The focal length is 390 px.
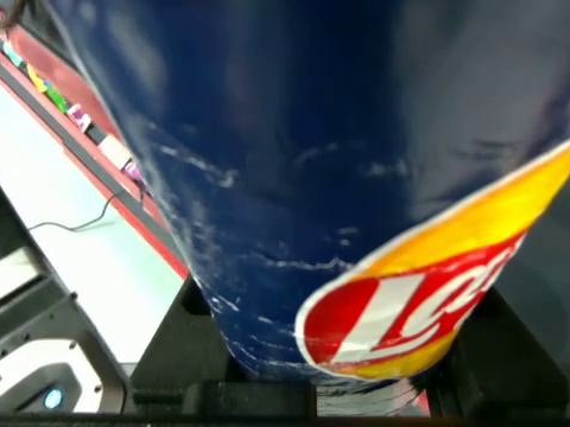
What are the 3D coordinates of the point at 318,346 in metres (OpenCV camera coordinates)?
(0.006, 0.022, 0.064)

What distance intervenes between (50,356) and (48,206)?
1314 millimetres

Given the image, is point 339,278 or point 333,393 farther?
point 333,393

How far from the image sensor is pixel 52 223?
4.887ft

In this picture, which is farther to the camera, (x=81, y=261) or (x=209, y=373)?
(x=81, y=261)

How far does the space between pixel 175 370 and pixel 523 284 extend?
244 millimetres

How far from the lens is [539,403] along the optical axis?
0.068 m

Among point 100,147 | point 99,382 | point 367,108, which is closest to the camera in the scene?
point 367,108

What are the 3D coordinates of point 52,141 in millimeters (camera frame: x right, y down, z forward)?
(-993, -308, 1678)

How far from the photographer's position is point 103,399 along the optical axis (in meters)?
0.392

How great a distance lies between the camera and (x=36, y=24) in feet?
1.650

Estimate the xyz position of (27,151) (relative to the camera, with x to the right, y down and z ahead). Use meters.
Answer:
(-1.103, -0.268, 1.683)

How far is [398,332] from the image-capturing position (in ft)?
0.206

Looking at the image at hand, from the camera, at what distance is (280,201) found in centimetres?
4.4

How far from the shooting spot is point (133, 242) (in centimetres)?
138.4

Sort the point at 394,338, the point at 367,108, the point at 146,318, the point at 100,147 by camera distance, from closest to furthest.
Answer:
the point at 367,108 → the point at 394,338 → the point at 100,147 → the point at 146,318

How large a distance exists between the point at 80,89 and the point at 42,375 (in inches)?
12.09

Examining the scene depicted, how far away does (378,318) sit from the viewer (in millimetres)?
59

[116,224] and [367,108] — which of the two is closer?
[367,108]

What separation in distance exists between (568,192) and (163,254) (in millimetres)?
1180

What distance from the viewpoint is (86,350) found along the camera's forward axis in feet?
1.398

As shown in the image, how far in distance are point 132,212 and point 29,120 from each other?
2.900ft
